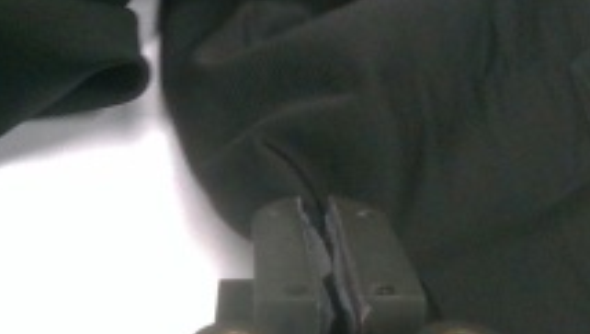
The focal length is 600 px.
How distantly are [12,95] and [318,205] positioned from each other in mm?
67

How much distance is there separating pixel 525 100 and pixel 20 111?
0.421 feet

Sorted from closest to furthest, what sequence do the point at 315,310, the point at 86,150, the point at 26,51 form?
the point at 315,310 → the point at 26,51 → the point at 86,150

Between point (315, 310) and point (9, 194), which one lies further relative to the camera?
point (9, 194)

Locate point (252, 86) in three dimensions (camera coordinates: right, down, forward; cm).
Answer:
(-1.0, -1.7, 13.2)

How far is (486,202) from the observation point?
0.459ft

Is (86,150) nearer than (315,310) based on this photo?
No

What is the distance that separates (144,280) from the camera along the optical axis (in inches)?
4.95

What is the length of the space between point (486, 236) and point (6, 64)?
108mm

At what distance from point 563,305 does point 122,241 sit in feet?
0.32

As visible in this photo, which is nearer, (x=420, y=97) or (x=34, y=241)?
(x=34, y=241)

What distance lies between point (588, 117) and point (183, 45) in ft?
0.37

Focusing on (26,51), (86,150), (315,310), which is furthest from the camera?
(86,150)

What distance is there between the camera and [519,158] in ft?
0.50

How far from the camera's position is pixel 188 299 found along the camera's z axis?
0.13 m

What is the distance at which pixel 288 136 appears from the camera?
121 millimetres

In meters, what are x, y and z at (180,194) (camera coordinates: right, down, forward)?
(-0.027, 0.006, 0.138)

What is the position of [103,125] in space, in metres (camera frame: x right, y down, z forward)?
(-0.046, -0.010, 0.142)

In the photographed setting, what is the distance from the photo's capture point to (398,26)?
15.7 cm

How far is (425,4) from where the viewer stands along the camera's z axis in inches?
6.52

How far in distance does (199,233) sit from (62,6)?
5.6 centimetres

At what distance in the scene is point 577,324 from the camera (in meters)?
0.13

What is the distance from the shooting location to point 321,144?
0.405ft
